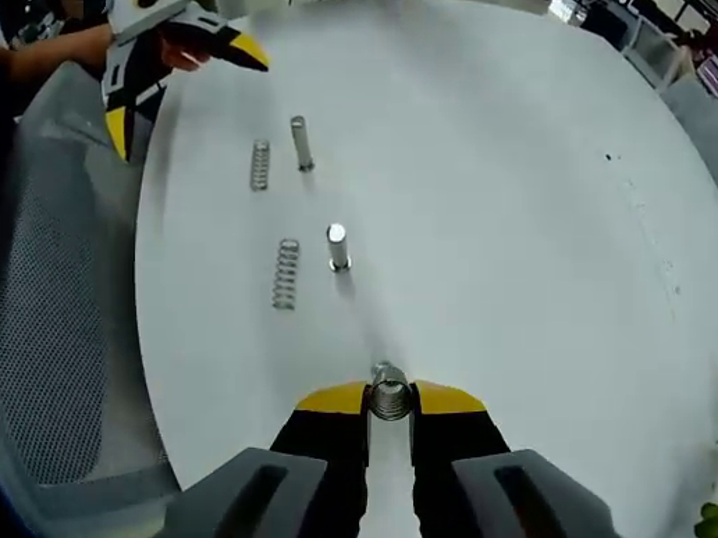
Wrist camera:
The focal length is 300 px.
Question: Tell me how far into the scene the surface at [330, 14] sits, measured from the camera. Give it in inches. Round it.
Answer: 15

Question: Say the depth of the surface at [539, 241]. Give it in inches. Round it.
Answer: 9

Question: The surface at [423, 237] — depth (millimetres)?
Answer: 235

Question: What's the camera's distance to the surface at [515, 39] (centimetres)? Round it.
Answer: 37

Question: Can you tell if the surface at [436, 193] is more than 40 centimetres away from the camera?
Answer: no

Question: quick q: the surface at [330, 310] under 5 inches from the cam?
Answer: no

